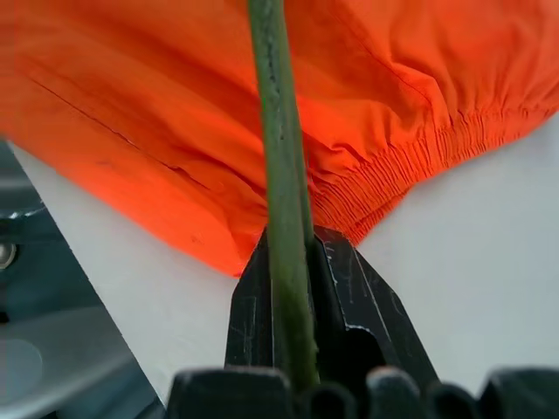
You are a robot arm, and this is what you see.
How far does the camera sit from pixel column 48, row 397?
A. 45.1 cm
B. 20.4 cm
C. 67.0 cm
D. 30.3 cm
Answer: D
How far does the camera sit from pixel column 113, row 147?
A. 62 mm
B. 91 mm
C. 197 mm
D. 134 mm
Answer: C
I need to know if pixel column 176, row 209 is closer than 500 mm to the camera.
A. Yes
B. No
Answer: A
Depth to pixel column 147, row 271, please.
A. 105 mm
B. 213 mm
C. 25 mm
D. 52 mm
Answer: B
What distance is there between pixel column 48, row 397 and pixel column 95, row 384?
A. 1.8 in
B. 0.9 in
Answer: A
